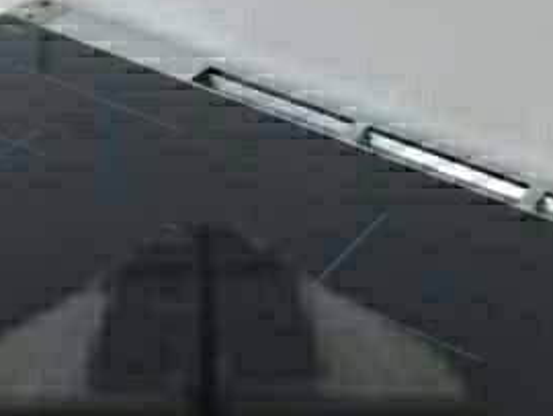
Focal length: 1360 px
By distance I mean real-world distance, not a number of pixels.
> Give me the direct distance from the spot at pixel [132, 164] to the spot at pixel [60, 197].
Roughly 0.069 m.
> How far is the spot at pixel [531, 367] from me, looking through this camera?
Roughly 0.821 m.
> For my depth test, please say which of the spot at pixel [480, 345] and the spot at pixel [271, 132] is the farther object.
The spot at pixel [271, 132].
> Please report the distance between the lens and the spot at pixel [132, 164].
Roughly 0.955 m.
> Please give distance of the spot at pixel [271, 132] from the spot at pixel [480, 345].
Roughly 0.270 m.
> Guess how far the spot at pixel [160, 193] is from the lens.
Roughly 0.926 m.
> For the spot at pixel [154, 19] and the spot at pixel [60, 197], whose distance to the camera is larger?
The spot at pixel [154, 19].
